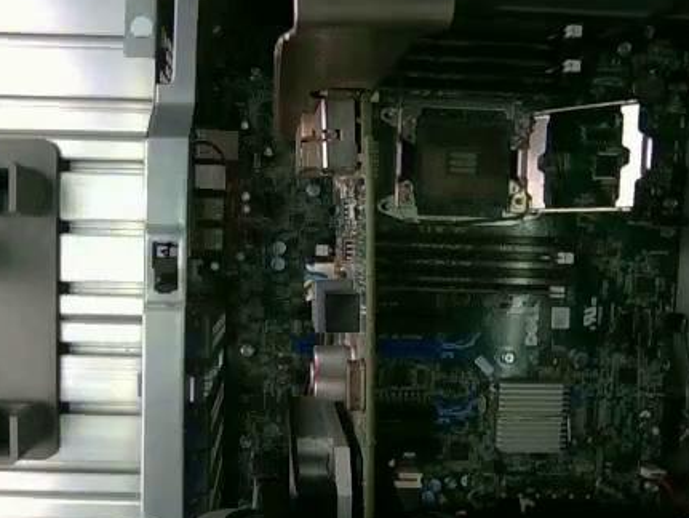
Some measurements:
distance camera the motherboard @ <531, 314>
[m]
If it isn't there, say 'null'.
about 0.407 meters

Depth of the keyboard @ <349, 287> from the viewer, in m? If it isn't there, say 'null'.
null

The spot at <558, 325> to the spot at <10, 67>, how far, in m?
about 0.387 meters

